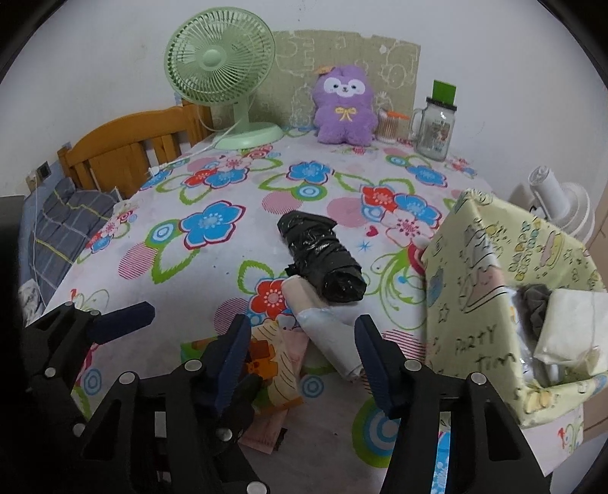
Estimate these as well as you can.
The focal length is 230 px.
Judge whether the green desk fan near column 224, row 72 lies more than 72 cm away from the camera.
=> No.
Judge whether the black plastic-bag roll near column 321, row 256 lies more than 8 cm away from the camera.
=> Yes.
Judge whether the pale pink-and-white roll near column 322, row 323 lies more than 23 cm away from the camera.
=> No.
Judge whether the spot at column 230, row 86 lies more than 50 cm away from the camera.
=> No.
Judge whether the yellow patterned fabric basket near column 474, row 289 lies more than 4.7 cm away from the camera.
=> Yes.
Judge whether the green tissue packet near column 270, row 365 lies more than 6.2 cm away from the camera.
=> Yes.
